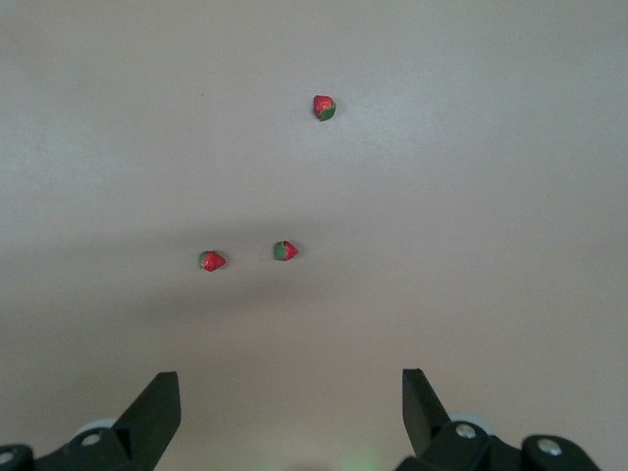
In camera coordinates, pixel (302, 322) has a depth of 64 centimetres.
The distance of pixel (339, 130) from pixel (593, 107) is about 39 centimetres.
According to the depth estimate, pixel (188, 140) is 58 centimetres from the camera.
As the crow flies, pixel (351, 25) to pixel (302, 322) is 47 centimetres.
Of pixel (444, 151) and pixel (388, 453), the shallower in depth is pixel (444, 151).
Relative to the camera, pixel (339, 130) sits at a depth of 58 centimetres.
